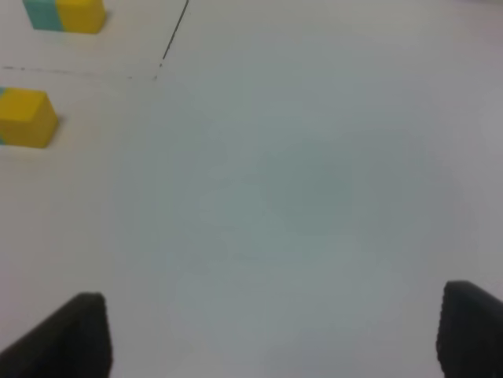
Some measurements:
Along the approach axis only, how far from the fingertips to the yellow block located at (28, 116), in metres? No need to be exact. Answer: 0.33 m
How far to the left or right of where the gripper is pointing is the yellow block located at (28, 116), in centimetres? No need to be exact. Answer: left 19 cm
